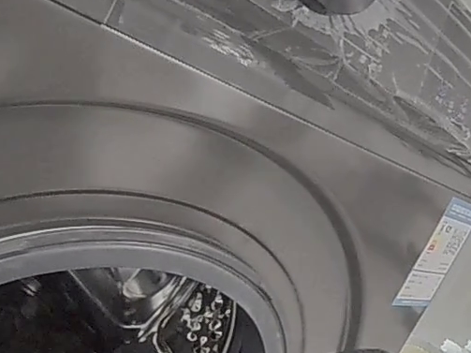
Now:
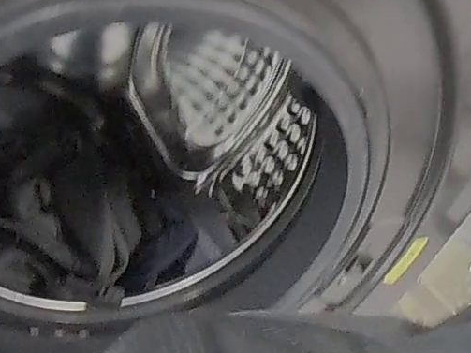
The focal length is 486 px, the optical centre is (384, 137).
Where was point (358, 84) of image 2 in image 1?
[257, 278]
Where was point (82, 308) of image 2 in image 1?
out of view
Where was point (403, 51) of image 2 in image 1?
[298, 237]
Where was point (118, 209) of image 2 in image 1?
out of view
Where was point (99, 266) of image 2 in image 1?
out of view
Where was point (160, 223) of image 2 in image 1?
out of view
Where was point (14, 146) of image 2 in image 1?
out of view
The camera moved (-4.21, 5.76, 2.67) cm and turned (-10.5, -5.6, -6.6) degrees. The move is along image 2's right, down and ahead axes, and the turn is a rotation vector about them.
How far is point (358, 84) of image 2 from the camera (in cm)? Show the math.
Match in image 1: (257, 278)
Lens distortion: too large to triangulate
Depth by eye ≈ 30.1 cm
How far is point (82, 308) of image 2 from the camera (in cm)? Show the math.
Match in image 1: out of view, so can't triangulate
Depth by eye ≈ 35.5 cm
